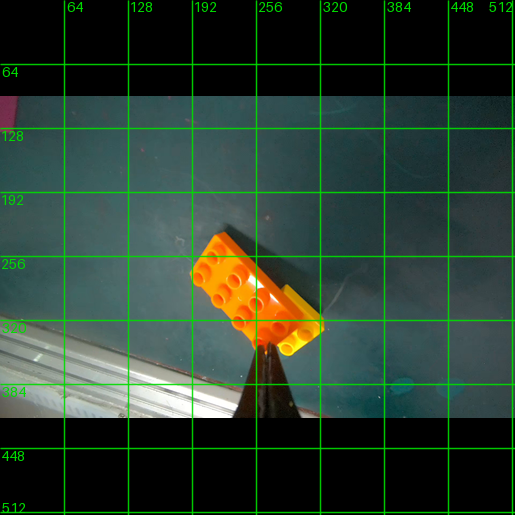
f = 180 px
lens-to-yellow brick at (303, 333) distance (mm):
99
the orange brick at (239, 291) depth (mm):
97
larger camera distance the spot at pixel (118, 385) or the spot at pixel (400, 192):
spot at pixel (118, 385)
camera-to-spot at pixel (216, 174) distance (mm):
96
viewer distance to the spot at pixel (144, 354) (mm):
166
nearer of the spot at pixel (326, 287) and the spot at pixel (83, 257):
spot at pixel (326, 287)
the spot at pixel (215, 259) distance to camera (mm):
99
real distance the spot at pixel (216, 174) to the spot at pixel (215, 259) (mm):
43
